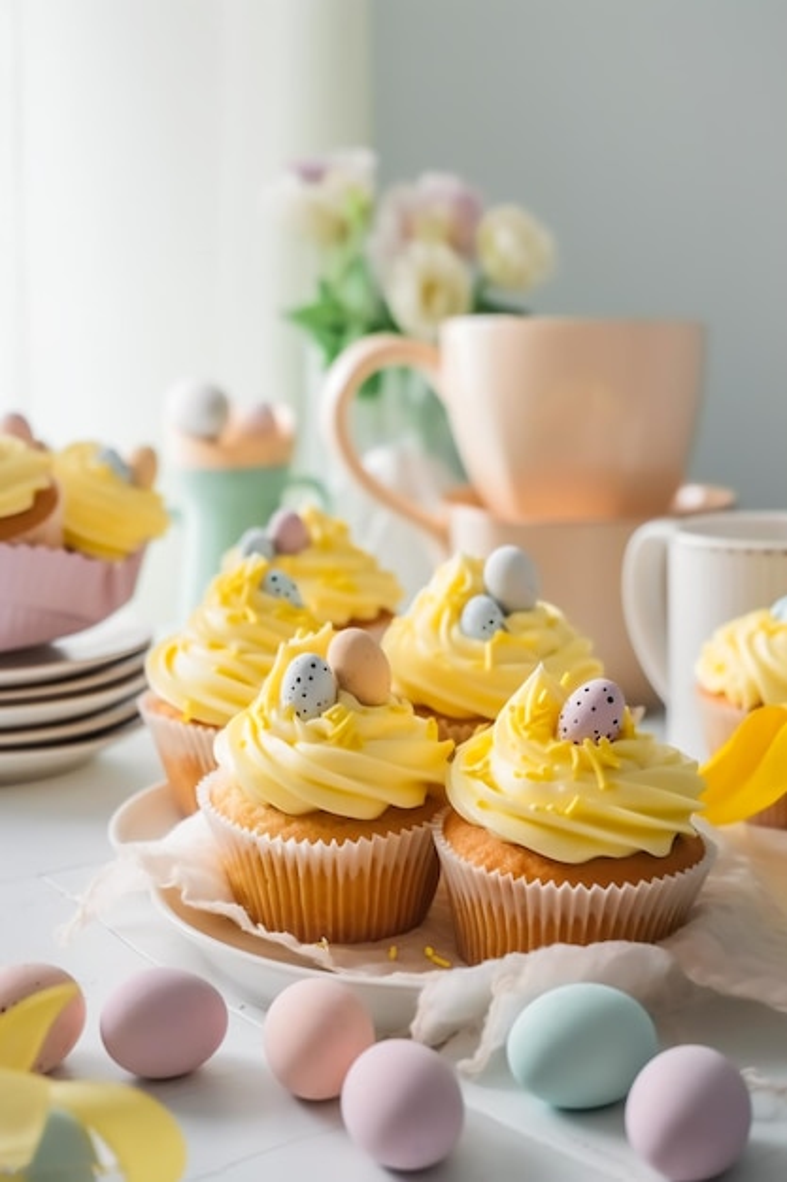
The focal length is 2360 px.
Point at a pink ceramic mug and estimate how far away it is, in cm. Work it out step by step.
Pixel: (546, 410)
Opposite edges: (323, 395), (697, 418)
Size in the image = sqrt((697 - 323)**2 + (418 - 395)**2) = 375 px
Actual size ~ 13.9 cm
Depth = focal length * actual size / size in the image = 2360 * 13.9 / 375 = 87.5 cm
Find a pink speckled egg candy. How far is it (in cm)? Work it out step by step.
Pixel: (316, 1035)
Opposite edges: (301, 1097), (331, 977)
Size in the image = sqrt((331 - 301)**2 + (1097 - 977)**2) = 124 px
Actual size ~ 2.8 cm
Depth = focal length * actual size / size in the image = 2360 * 2.8 / 124 = 53.3 cm
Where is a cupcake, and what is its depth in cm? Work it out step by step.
Pixel: (327, 795)
Opposite edges: (323, 629), (334, 939)
Size in the image = sqrt((334 - 323)**2 + (939 - 629)**2) = 310 px
Actual size ~ 8.1 cm
Depth = focal length * actual size / size in the image = 2360 * 8.1 / 310 = 61.7 cm
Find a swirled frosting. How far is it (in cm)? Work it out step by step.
Pixel: (572, 784)
Opposite edges: (455, 758), (697, 810)
Size in the image = sqrt((697 - 455)**2 + (810 - 758)**2) = 248 px
Actual size ~ 6.2 cm
Depth = focal length * actual size / size in the image = 2360 * 6.2 / 248 = 59.0 cm
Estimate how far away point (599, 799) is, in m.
0.58
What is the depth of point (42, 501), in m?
0.79
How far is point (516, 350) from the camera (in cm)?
87.1
